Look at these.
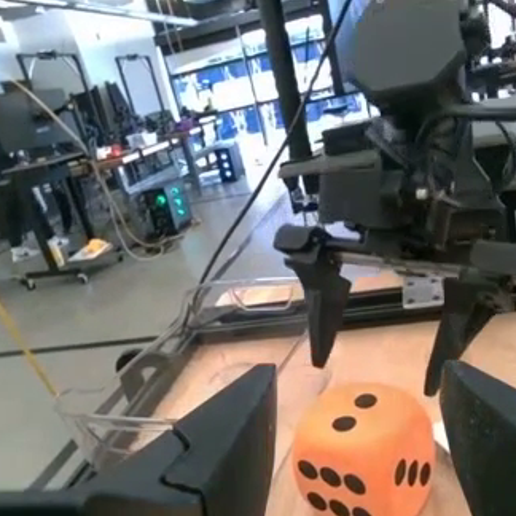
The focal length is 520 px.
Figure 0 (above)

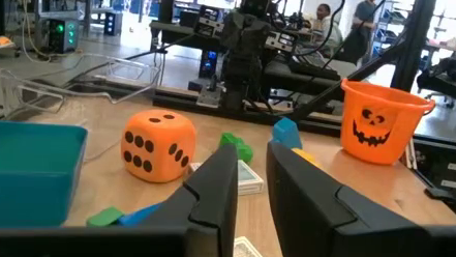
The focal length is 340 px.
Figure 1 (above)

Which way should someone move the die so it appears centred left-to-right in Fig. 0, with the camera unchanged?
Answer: left
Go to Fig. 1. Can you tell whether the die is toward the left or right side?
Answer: left
